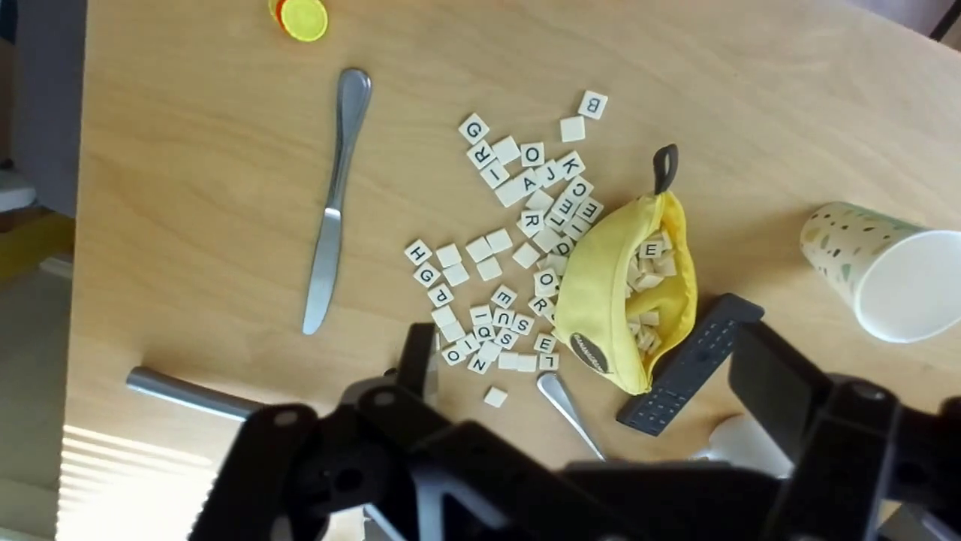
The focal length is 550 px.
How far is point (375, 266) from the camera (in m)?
0.505
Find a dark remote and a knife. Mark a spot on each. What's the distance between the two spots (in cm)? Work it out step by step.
Dark remote: at (688, 368), depth: about 52.0 cm
Knife: at (334, 203), depth: about 47.5 cm
Difference in the image plane: about 35.5 cm
Depth difference = 52.0 - 47.5 = 4.5 cm
Straight-line distance = sqrt(difference in the image plane^2 + depth difference^2) = sqrt(35.5^2 + 4.5^2) = 35.8 cm
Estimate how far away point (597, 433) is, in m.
0.582
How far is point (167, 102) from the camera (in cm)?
44.7
